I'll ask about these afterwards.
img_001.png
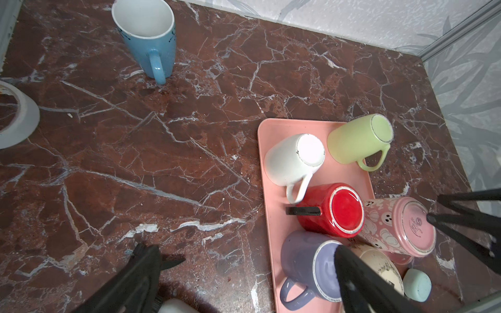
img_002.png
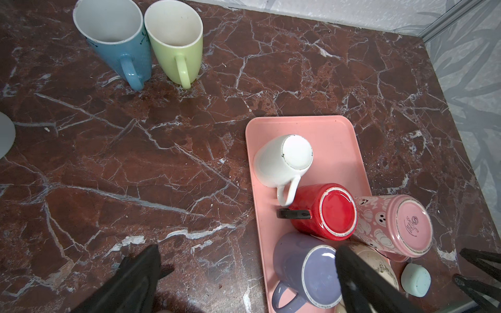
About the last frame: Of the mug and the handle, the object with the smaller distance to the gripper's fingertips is the handle.
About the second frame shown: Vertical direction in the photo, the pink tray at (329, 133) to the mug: up.
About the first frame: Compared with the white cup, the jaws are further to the left in the image.
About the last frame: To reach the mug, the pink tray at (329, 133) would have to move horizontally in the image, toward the left.
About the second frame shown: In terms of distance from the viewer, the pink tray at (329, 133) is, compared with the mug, farther.
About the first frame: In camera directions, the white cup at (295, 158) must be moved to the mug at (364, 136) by 15 cm right, 4 cm up and 7 cm forward.
